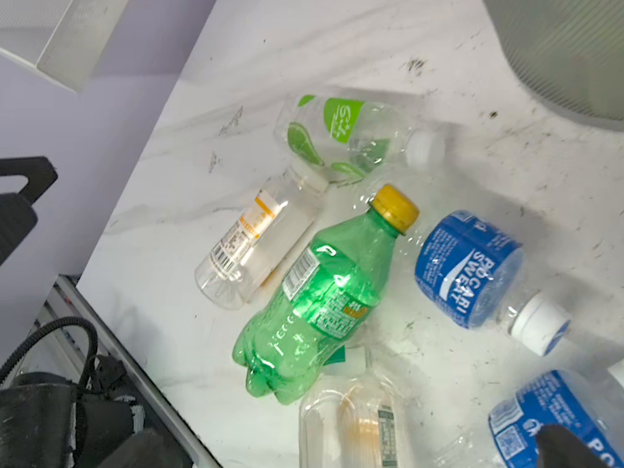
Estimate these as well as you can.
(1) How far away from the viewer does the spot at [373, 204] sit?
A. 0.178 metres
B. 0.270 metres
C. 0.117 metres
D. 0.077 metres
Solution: B.
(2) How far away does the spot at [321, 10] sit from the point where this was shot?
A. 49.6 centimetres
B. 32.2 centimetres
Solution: A.
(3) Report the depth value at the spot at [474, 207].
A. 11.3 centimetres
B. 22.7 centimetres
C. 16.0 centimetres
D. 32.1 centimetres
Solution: D.
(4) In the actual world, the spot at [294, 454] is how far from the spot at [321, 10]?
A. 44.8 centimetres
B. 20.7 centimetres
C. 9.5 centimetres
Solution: A.
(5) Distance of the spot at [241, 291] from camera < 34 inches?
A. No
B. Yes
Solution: B.
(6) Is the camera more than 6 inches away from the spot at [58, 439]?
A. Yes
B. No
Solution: A.
